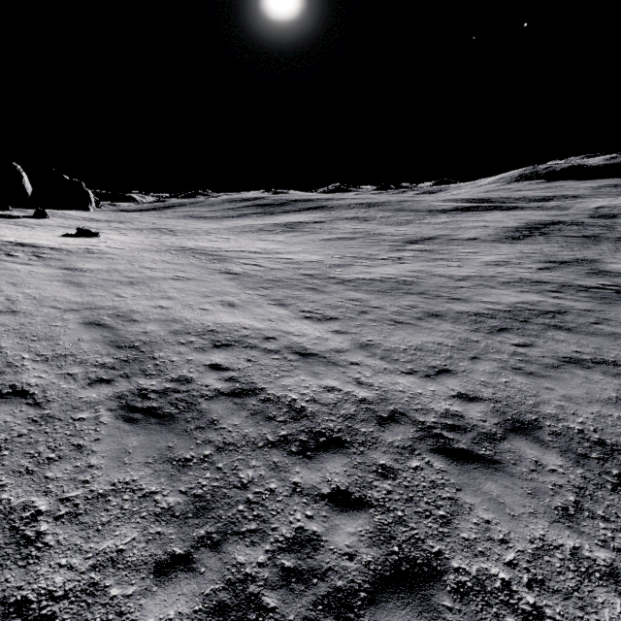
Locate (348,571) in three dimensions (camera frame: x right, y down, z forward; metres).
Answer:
(0.47, 3.18, 3.77)

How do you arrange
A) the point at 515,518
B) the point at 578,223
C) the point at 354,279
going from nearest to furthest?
the point at 515,518
the point at 354,279
the point at 578,223

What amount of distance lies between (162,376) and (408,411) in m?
5.36

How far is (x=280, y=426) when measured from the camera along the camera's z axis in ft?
19.1

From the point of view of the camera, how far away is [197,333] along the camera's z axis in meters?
8.84

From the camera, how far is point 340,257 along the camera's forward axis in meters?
21.9

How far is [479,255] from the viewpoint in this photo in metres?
21.8

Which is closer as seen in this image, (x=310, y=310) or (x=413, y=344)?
(x=413, y=344)

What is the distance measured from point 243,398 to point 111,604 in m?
3.48

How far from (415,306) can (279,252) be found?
13018 millimetres

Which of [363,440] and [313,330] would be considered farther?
[313,330]

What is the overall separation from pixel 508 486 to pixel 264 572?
13.2ft

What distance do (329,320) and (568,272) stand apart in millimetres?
15564

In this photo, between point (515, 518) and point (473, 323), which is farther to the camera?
point (473, 323)

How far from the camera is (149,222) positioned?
4962cm

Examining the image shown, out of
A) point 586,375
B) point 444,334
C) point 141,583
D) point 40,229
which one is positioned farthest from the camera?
point 40,229

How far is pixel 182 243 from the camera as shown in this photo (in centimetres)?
2623

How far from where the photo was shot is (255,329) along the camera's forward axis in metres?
9.50

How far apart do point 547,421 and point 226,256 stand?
60.8 feet

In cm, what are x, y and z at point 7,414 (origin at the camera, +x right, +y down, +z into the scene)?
(-517, 178, 529)

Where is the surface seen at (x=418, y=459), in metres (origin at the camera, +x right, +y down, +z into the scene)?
(1.90, 2.61, 5.45)

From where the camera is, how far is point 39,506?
403 centimetres

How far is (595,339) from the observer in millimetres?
10055
